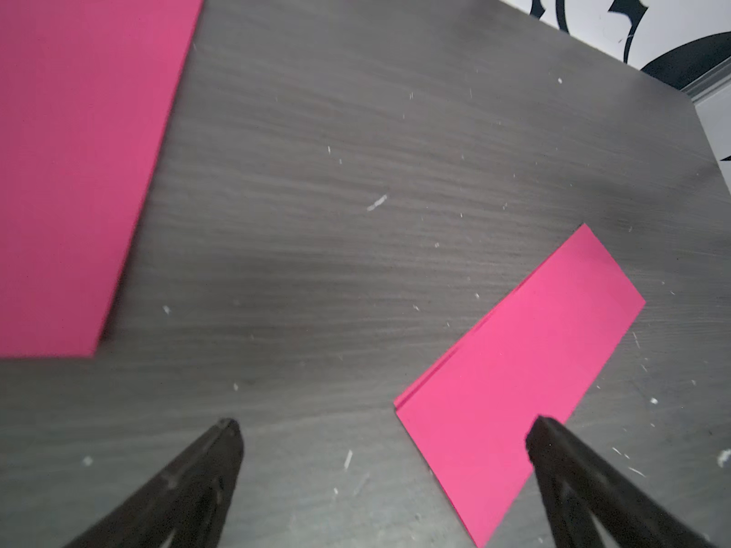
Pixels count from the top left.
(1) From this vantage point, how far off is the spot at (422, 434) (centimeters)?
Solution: The range from the camera to the spot at (422, 434) is 21.2 cm.
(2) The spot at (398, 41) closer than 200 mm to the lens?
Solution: no
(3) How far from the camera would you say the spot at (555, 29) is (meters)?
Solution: In this image, the depth of the spot at (555, 29) is roughly 0.454 m.
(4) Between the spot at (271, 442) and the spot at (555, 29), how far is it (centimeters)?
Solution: Straight-line distance, the spot at (555, 29) to the spot at (271, 442): 63.1 cm.
